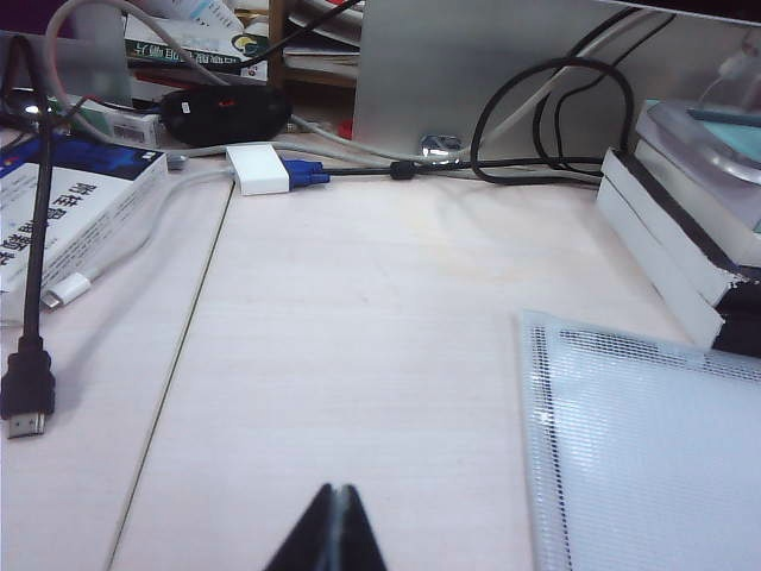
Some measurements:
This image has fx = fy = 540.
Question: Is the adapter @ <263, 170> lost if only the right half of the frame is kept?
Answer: yes

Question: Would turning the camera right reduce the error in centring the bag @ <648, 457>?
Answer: yes

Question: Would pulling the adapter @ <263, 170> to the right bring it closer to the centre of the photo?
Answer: yes

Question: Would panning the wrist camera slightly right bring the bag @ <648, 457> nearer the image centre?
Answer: yes

